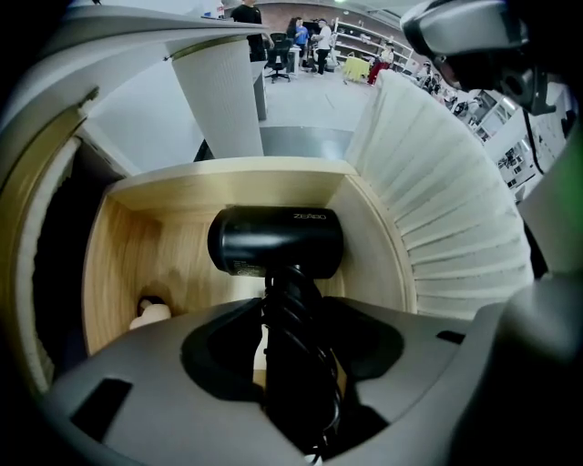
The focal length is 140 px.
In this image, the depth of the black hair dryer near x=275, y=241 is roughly 10.7 centimetres.
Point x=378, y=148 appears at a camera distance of 7.5 centimetres.
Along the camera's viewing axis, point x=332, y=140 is 98.6 centimetres out.
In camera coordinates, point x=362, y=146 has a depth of 8.5 centimetres.
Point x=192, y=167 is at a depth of 9.6 centimetres.
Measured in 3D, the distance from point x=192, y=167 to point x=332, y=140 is 120.8 centimetres.
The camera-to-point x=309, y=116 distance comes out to 110.3 centimetres.
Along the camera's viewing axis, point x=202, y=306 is 14.7 centimetres out.
